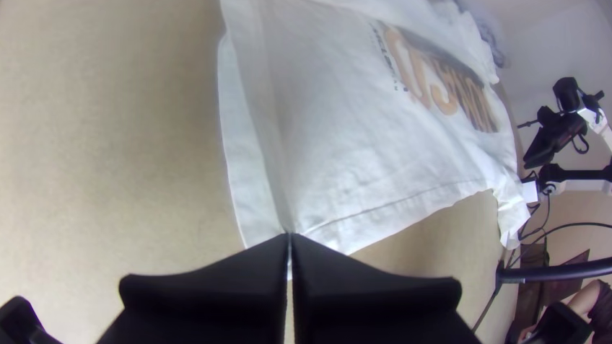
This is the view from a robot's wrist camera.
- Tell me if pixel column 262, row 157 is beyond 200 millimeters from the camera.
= No
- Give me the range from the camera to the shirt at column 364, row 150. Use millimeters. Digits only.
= 179
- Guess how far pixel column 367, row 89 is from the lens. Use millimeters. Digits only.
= 197
